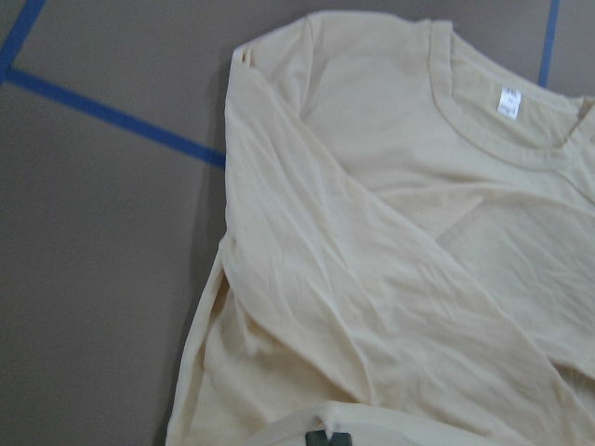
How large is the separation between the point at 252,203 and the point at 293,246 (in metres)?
0.041

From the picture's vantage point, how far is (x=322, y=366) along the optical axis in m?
0.289

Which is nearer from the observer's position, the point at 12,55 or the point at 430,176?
the point at 12,55

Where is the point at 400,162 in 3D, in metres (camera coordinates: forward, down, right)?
(0.340, -0.050, 0.080)

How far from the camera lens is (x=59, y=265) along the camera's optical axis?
0.266 metres

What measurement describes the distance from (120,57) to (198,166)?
9.2cm

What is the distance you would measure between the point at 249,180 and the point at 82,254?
0.382 feet

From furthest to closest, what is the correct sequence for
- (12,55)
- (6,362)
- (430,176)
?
(430,176) → (12,55) → (6,362)

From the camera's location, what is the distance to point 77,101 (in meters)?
0.282

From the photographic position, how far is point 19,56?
0.277 metres

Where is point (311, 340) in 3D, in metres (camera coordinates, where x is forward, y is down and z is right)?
(0.292, 0.078, 0.009)

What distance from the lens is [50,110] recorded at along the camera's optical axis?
0.277 meters

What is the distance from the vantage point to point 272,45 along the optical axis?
32.8 centimetres

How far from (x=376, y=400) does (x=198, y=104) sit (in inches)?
9.45

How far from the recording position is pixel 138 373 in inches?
10.52

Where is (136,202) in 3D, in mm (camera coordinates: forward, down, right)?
(283, -15, -106)

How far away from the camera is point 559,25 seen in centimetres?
42.2

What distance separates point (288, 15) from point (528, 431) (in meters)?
0.375

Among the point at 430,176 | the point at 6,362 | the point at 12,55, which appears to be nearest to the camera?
the point at 6,362

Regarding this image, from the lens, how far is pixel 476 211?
1.155ft

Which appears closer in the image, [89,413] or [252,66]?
[89,413]

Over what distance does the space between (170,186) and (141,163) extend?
2.4 centimetres
